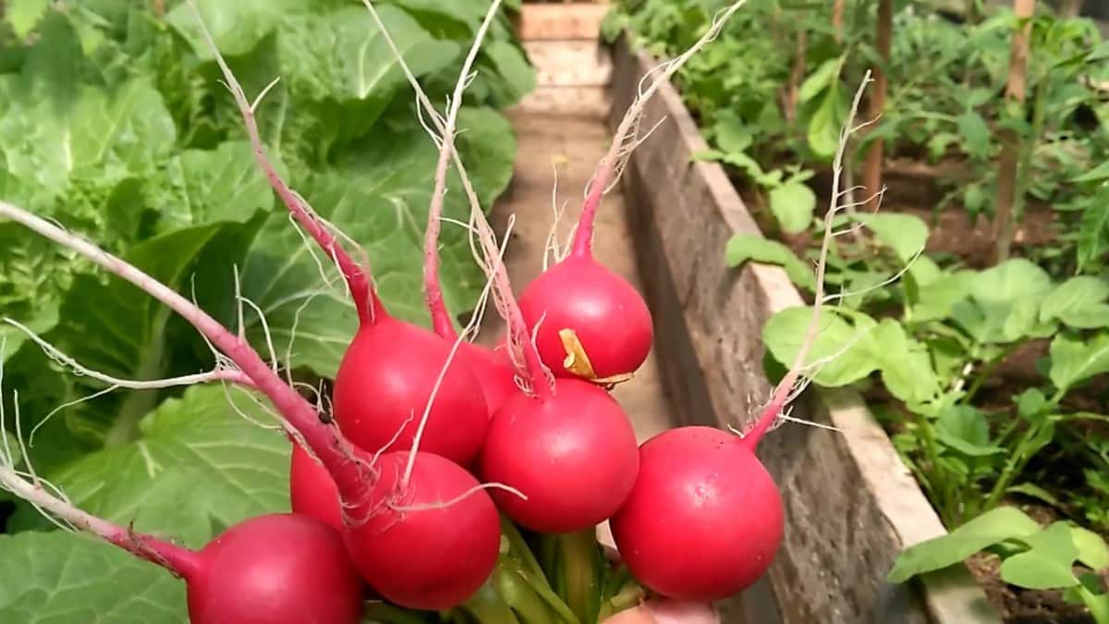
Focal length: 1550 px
| the radish @ x=716, y=482 span across | 1.1 inches |
| longest side of the radish root @ x=819, y=301 | 2.9 inches |
| the radish @ x=716, y=482 major axis length | 3.8 inches |
| depth to the radish @ x=716, y=482 | 10.7 inches |
